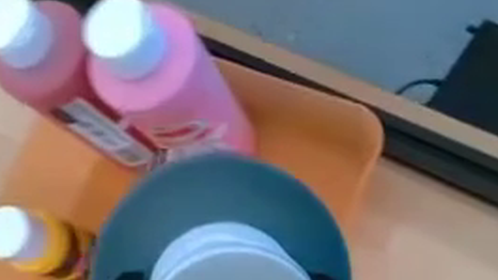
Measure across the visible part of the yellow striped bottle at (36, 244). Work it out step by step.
Actual size: about 3.4 cm
Opposite edges: (29, 273), (44, 213)
Size in the image = sqrt((44 - 29)^2 + (273 - 213)^2) = 62 px
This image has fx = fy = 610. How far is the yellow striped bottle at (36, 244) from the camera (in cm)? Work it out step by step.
Distance from the camera = focal length * actual size / size in the image = 610 * 3.4 / 62 = 33.5 cm
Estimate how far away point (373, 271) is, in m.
0.34
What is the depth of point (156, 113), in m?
0.26
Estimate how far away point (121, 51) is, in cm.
23.4
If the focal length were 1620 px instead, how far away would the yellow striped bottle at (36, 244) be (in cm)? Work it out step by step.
Distance from the camera = focal length * actual size / size in the image = 1620 * 3.4 / 62 = 88.8 cm
